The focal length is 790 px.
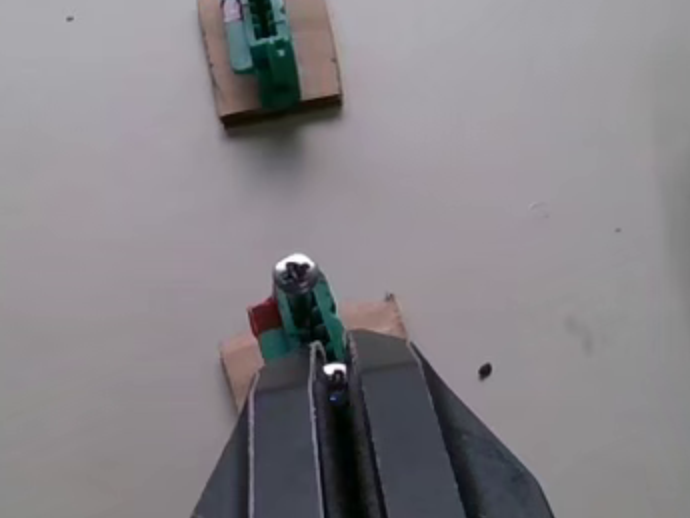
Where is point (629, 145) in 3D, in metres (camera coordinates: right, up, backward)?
(0.049, 0.019, -0.143)

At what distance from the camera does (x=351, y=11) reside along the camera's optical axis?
167mm

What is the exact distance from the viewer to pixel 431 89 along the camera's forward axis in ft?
0.508

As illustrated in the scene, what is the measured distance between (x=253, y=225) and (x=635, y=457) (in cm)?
7.2

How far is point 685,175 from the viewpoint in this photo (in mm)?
139

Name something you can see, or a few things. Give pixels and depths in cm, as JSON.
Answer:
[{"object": "small green screw holder", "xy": [311, 319], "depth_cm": 10.4}]

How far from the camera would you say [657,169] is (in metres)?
0.140

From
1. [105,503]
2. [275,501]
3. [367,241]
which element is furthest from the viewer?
[367,241]

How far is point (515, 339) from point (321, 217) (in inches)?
1.58

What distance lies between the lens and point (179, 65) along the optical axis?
0.532 feet

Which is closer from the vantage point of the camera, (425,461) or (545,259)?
(425,461)

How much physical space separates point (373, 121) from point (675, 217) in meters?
0.055

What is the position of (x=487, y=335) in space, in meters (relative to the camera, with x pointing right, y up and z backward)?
(0.022, -0.012, -0.124)

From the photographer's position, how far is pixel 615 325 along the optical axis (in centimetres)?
12.5

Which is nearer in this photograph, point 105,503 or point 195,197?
point 105,503

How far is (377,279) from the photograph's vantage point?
0.432 feet

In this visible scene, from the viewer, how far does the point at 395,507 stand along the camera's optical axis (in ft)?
0.215

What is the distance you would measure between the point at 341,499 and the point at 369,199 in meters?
0.077
